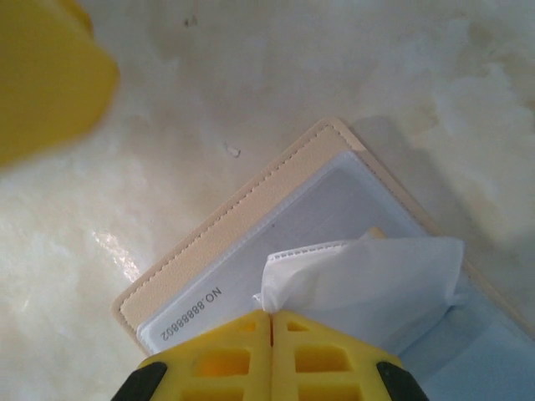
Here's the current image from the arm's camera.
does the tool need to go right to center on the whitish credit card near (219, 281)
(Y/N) N
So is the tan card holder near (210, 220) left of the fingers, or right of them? left
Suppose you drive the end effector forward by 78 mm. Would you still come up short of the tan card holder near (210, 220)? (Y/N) N
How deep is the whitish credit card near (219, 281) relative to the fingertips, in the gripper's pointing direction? 26 mm
